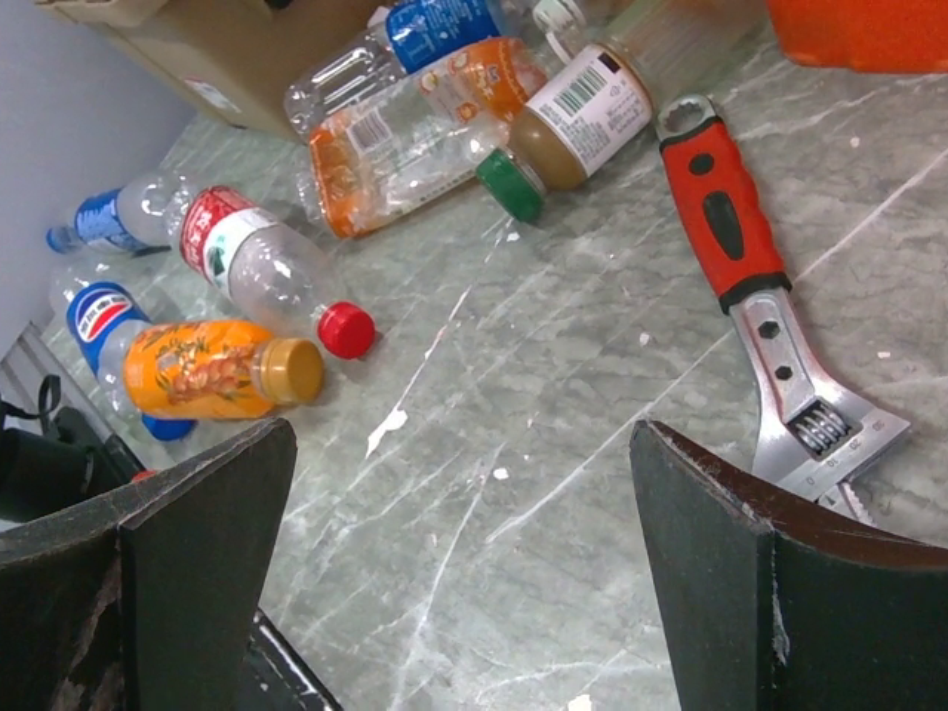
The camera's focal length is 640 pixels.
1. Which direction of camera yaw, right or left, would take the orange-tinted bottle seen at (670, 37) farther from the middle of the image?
left
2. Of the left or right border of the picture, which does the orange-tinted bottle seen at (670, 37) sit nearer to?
right
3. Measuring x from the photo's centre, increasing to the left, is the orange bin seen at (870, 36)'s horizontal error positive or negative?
negative
